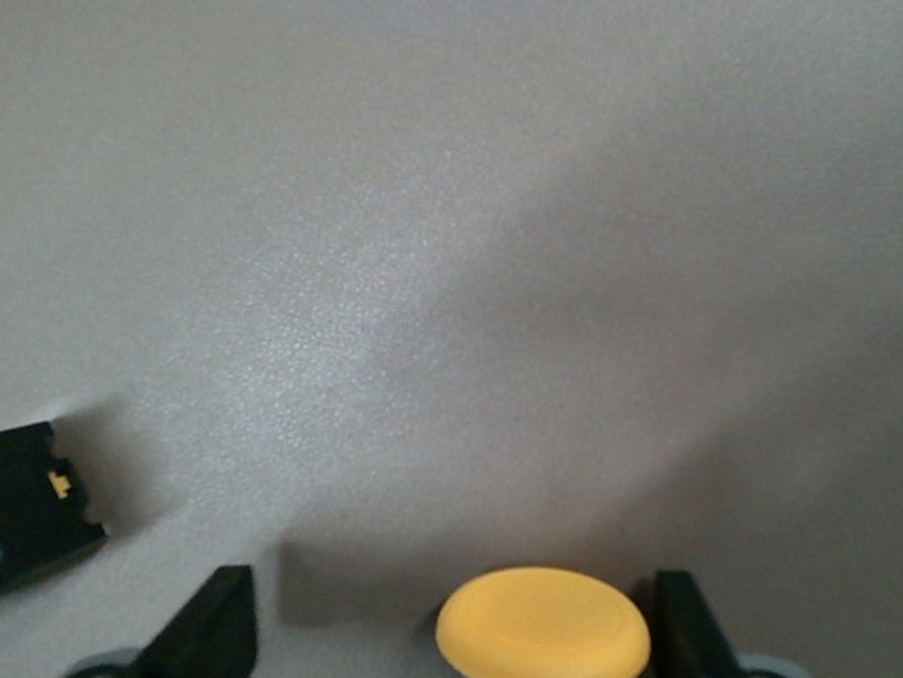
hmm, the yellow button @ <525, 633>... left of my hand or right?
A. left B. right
B
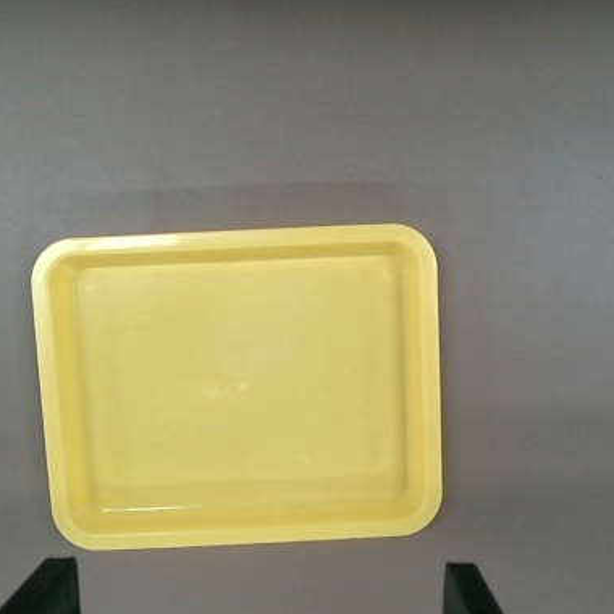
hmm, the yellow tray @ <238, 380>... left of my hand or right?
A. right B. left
B
